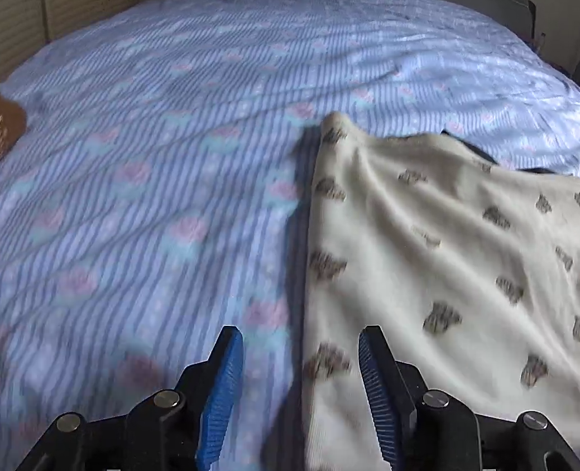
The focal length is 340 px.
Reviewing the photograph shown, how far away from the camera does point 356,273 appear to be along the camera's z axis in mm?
176

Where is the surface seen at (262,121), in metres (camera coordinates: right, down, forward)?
(-0.021, -0.086, 0.248)

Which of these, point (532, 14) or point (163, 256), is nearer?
point (163, 256)

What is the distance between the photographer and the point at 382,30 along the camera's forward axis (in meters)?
0.57

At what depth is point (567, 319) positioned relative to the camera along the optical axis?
17.0 centimetres

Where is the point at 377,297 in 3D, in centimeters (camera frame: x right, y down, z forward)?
(4.4, 3.1, 16.8)

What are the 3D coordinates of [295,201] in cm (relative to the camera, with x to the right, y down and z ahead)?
(0.3, -2.1, 21.1)

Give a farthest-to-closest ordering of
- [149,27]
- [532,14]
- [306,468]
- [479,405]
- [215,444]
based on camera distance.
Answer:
[532,14] → [149,27] → [479,405] → [306,468] → [215,444]

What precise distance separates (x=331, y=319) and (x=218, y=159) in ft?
0.43

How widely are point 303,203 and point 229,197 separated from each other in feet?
0.15

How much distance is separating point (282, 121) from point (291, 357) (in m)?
0.17

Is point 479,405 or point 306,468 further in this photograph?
point 479,405

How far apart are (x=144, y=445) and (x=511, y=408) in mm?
173

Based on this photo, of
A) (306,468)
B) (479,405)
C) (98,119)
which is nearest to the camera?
(306,468)

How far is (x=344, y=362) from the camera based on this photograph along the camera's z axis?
145 mm

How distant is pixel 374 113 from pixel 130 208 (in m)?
0.21

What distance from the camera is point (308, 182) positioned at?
222 mm

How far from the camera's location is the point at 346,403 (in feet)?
0.43

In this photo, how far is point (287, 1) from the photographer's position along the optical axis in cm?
79.5

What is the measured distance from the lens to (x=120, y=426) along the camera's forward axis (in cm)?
6.9

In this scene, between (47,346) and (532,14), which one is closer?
(47,346)

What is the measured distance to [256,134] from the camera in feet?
0.79

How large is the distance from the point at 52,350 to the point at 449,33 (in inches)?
39.70
